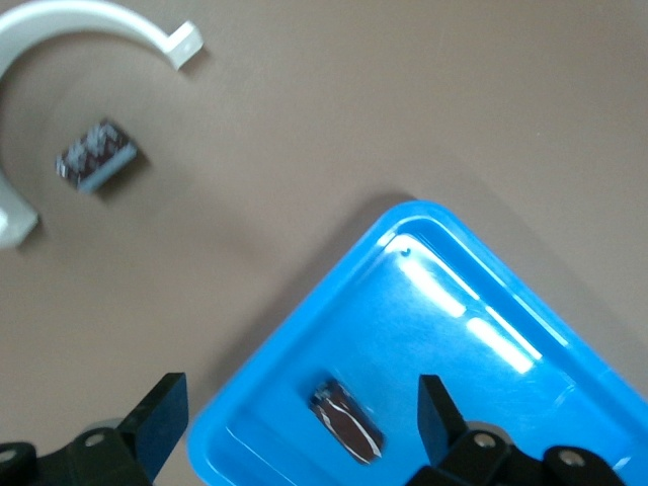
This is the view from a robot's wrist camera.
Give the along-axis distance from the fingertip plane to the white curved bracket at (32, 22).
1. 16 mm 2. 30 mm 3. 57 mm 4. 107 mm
4.
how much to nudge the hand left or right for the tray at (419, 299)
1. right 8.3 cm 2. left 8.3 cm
1.
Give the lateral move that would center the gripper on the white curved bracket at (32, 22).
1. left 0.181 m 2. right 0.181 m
1.
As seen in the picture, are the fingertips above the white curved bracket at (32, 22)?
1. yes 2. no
2.
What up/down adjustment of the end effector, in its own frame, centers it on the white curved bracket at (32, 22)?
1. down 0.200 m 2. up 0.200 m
2.
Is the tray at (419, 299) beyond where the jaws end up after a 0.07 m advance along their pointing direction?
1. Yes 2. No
1.
